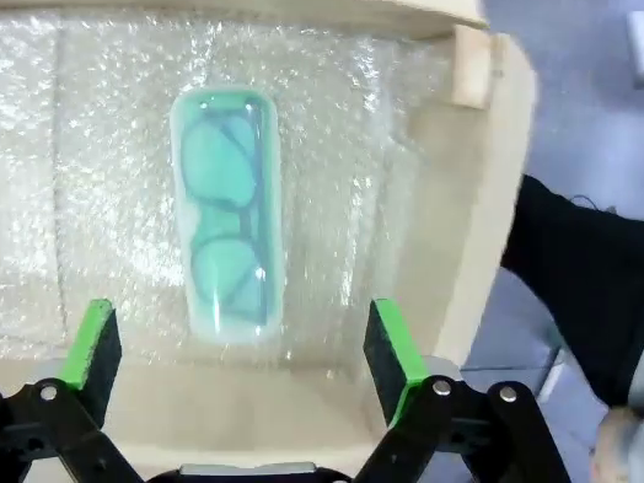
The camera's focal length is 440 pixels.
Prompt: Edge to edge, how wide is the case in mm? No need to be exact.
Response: 60

